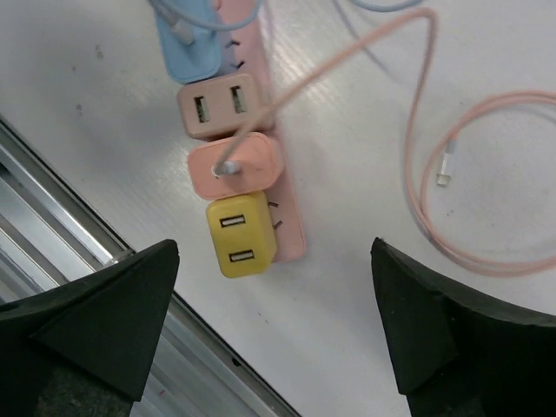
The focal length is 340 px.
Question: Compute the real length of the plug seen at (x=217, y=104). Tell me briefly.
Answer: 40 millimetres or so.

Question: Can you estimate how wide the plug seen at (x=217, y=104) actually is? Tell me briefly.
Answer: Something like 26 millimetres.

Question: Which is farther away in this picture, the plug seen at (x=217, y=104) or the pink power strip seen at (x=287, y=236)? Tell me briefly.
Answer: The pink power strip, I'd say.

